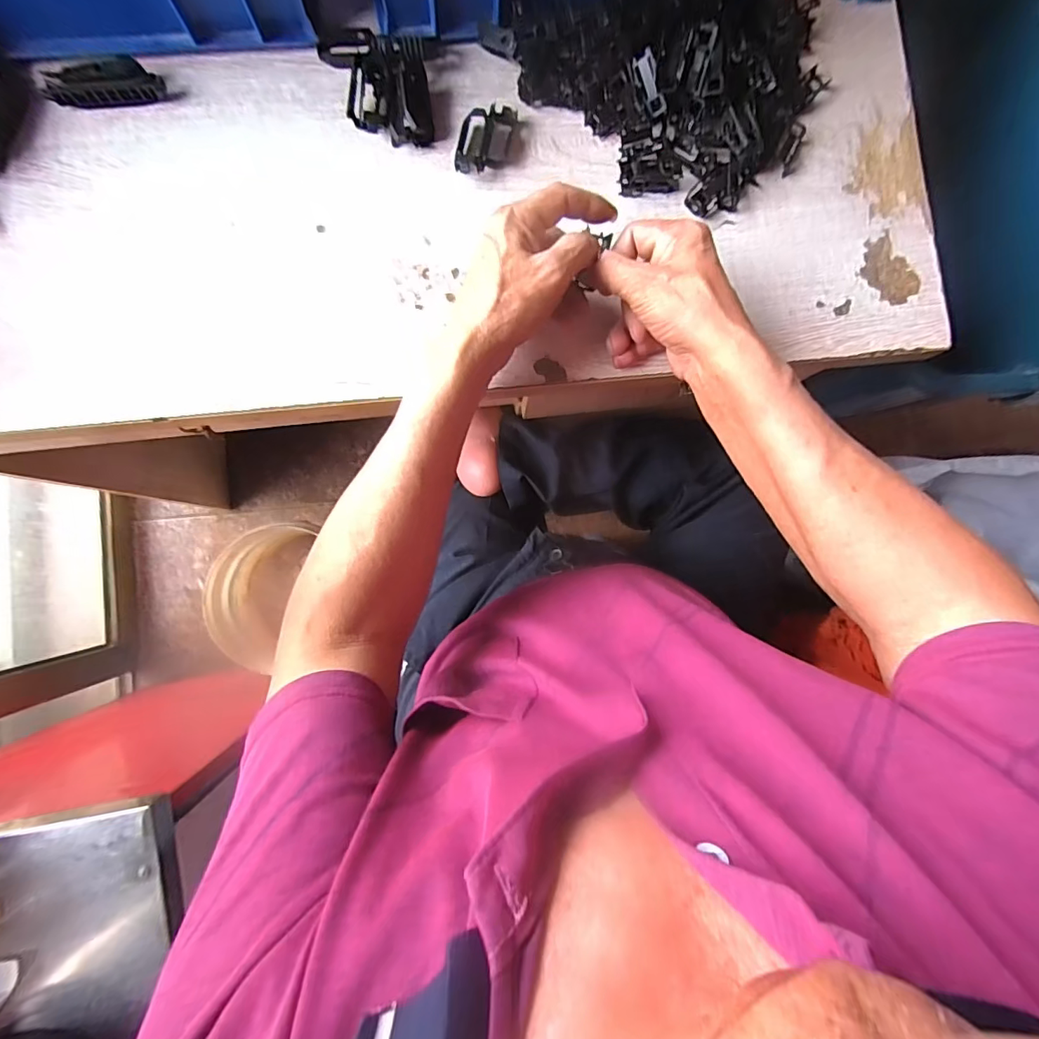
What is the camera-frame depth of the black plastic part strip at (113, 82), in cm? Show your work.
Edge pixels: (42, 91), (164, 79)
Actual size parallel to the image plane ~ 8.9 cm
Size in pixels = sqrt((164 - 42)**2 + (91 - 79)**2) = 123 px
Focal length ~ 500 px
Distance = focal length * actual size / size in pixels = 500 * 8.9 / 123 = 36.2 cm
